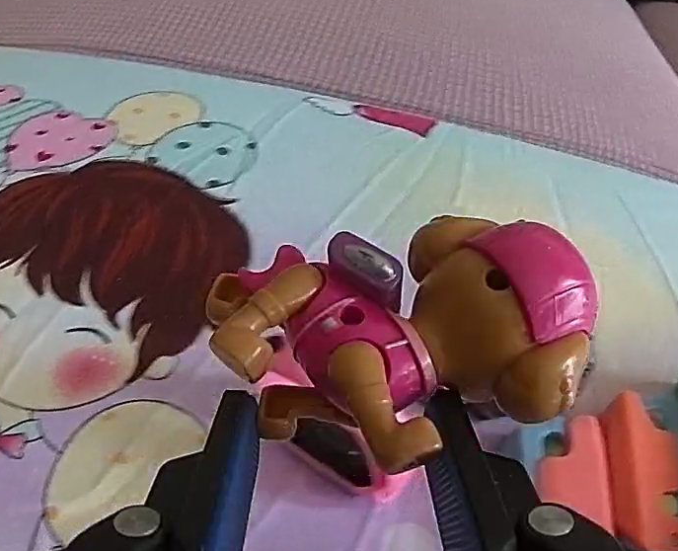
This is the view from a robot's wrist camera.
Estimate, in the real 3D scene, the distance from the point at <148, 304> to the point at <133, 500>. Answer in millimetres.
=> 85 millimetres.
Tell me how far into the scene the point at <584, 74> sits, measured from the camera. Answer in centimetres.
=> 47 centimetres.
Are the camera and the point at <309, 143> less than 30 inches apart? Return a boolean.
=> True
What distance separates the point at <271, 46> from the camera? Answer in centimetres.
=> 43 centimetres.
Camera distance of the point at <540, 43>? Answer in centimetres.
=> 49 centimetres.
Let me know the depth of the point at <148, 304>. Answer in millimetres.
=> 246 millimetres.
